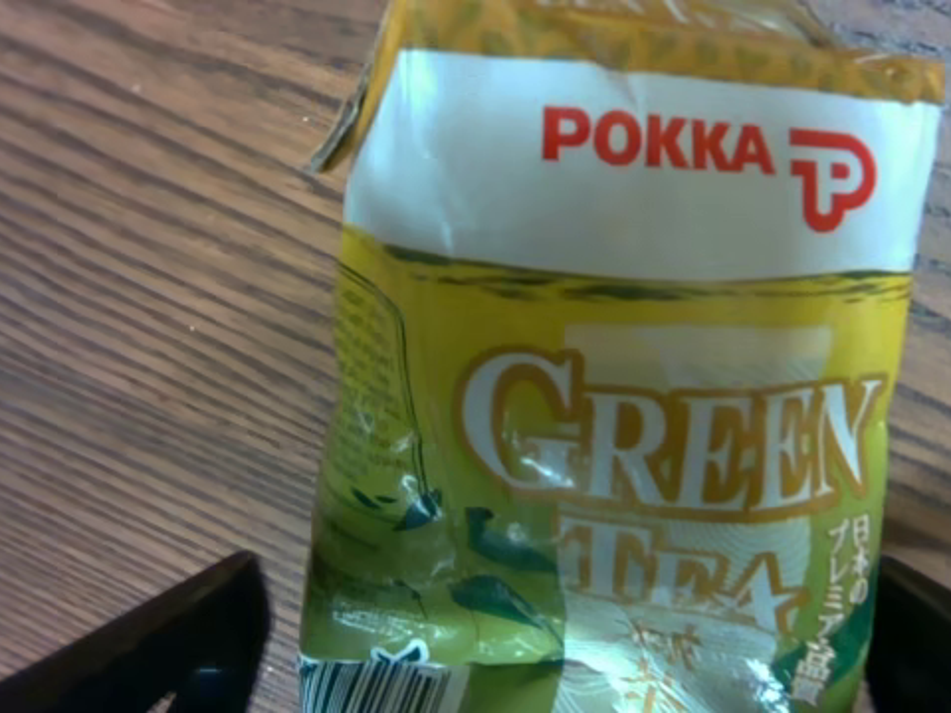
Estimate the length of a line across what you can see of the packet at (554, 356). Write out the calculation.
True span ≈ 6.1 cm
Opposite edges: (338, 350), (896, 366)
Span in pixels = √((896 − 338)² + (366 − 350)²) = 558 px
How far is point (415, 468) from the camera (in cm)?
6.9
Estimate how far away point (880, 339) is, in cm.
6.7
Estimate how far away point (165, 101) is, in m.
0.12
